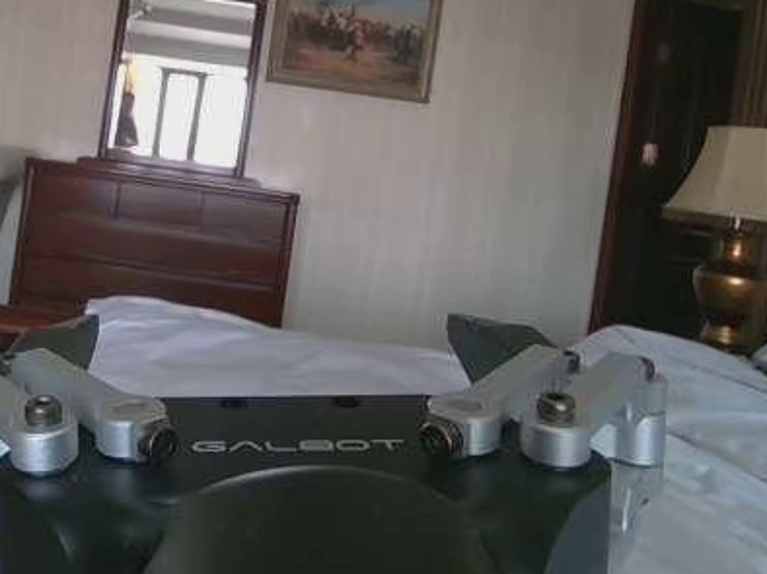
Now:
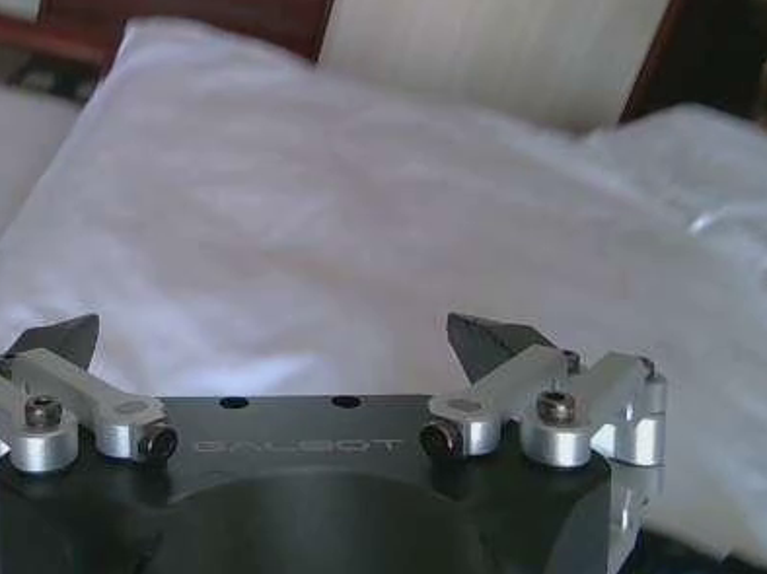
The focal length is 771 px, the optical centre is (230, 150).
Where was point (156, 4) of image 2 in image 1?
[121, 279]
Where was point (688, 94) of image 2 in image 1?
[643, 310]
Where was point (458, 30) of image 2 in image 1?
[414, 272]
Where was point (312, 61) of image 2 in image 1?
[277, 317]
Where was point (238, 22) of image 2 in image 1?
[202, 287]
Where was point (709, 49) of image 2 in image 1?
[651, 265]
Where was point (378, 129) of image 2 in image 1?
[321, 379]
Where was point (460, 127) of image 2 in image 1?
[404, 368]
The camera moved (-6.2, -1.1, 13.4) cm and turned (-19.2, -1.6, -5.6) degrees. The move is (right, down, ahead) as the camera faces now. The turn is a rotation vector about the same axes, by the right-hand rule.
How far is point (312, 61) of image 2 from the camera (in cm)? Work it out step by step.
In image 1: (277, 317)
Lens distortion: small
Without the rotation = (277, 317) rotated by (19.2, 1.6, 5.6) degrees = (294, 61)
Disparity in x = 294 - 312 = -18 px
Pixels from centre = 294 - 230 = 64 px
Depth = (focal length · move right - pixels from centre · move ahead) / disparity = (771 · (-6.2) - 64 · 13.4) / (-18) = (-4780.2 - 857.6) / (-18) = -5637.8 / (-18) = 313.2 cm
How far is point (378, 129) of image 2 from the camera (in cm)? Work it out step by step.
In image 1: (321, 379)
Lens distortion: small
Without the rotation = (321, 379) rotated by (19.2, 1.6, 5.6) degrees = (329, 123)
Disparity in x = 329 - 378 = -49 px
Pixels from centre = 329 - 230 = 99 px
Depth = (focal length · move right - pixels from centre · move ahead) / disparity = (771 · (-6.2) - 99 · 13.4) / (-49) = (-4780.2 - 1326.6) / (-49) = -6106.8 / (-49) = 124.6 cm
